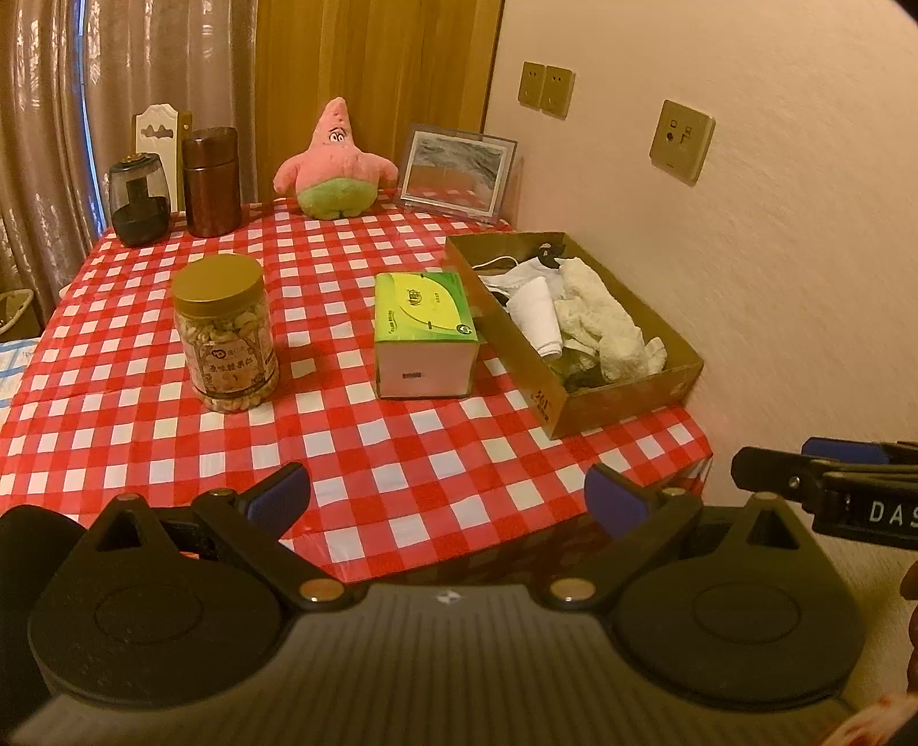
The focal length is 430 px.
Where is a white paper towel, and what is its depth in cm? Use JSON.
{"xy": [531, 306], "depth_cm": 47.9}
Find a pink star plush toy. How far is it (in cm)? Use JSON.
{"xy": [336, 179], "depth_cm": 70.6}
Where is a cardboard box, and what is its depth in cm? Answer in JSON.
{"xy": [562, 412], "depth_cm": 40.1}
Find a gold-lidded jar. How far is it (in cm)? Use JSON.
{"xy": [218, 294], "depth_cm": 33.8}
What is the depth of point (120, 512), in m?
0.070
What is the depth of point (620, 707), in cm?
3.5
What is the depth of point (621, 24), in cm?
43.4
